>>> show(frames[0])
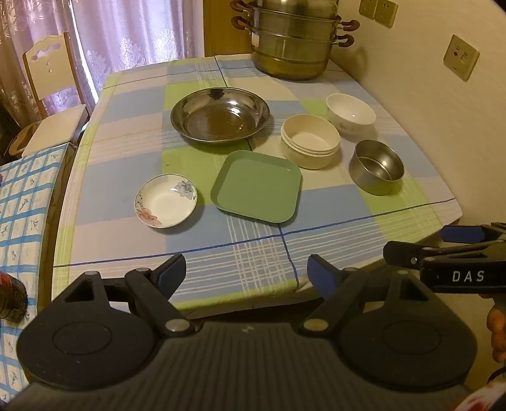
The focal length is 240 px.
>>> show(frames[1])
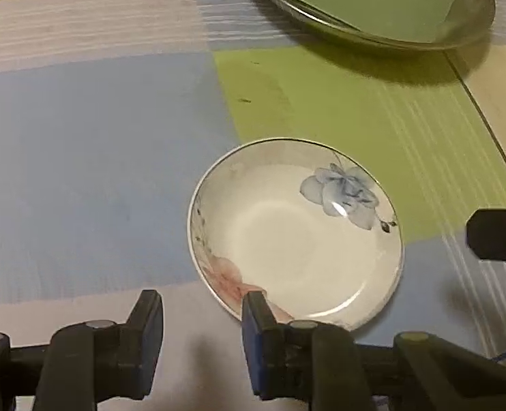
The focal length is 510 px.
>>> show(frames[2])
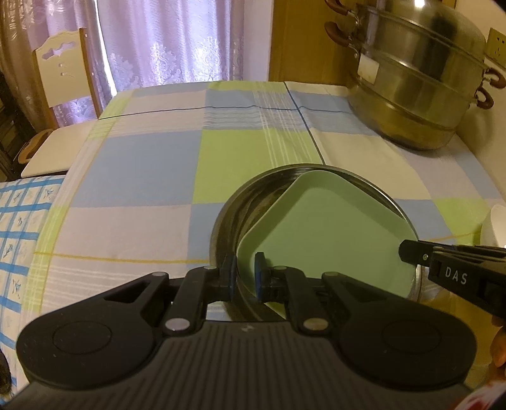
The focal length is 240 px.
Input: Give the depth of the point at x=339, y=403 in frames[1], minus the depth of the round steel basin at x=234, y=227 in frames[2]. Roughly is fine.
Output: -14 cm
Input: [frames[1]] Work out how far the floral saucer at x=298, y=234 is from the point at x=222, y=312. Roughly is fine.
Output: about 6 cm
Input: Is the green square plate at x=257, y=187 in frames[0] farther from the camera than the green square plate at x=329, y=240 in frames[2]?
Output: yes
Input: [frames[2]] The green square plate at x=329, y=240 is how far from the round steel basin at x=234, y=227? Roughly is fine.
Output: about 9 cm
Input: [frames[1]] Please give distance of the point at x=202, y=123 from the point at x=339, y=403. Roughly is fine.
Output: about 23 cm
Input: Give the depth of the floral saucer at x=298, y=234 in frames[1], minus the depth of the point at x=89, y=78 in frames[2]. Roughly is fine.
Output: -61 cm
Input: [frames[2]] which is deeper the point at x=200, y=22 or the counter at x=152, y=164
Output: the point at x=200, y=22
